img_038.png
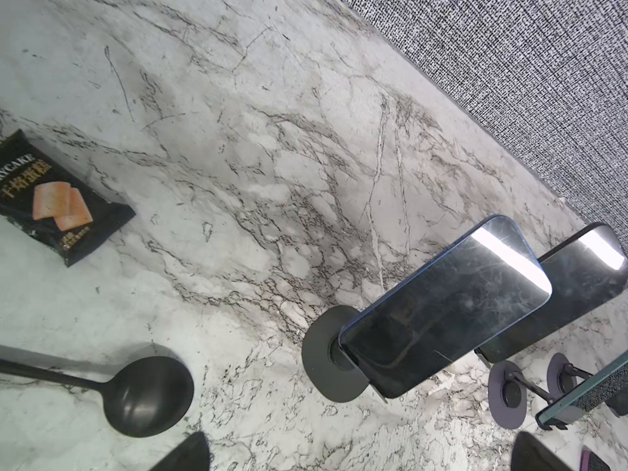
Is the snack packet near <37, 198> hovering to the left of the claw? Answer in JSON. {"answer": true}
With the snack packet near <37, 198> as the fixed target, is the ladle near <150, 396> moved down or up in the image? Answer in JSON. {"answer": "up"}
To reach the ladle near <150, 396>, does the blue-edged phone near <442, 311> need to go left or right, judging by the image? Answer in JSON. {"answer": "left"}
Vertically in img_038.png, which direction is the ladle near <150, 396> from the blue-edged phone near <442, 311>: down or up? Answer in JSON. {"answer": "down"}
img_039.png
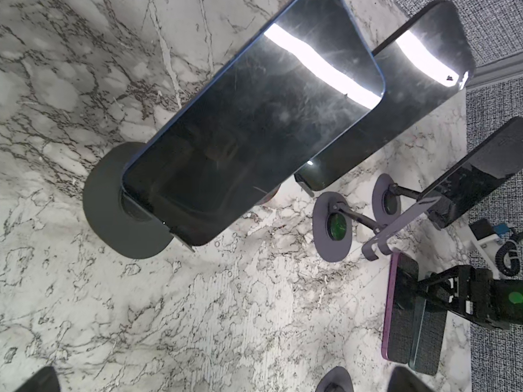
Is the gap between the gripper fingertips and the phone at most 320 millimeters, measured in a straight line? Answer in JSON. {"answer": true}
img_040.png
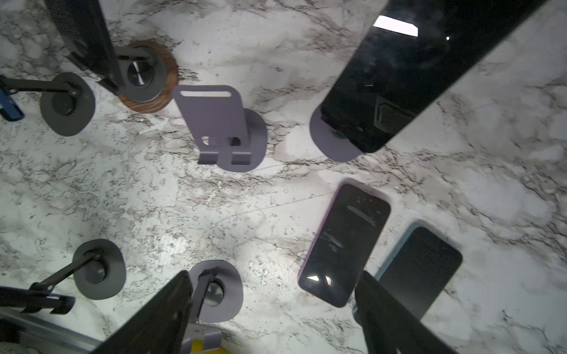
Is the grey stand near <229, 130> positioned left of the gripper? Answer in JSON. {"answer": true}
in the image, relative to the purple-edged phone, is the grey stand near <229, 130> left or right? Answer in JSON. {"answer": "left"}
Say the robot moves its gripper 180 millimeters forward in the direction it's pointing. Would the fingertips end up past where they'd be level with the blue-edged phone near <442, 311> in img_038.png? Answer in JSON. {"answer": true}
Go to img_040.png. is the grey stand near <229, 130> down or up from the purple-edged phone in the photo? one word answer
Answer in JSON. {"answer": "up"}
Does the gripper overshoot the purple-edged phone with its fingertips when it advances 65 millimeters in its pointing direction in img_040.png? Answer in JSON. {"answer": false}
